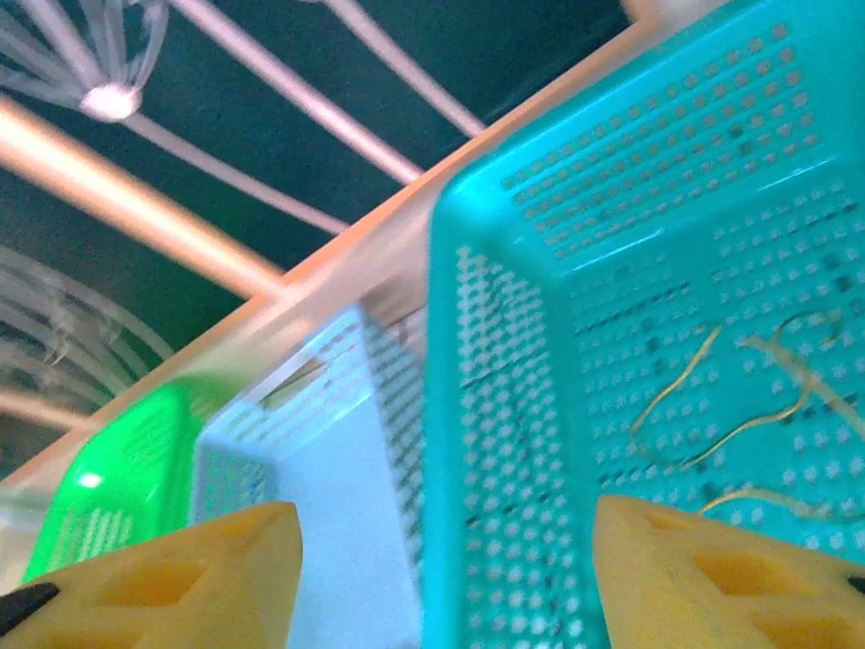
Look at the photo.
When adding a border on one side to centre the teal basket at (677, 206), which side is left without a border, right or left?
left

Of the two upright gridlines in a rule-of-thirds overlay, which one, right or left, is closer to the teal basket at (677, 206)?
right

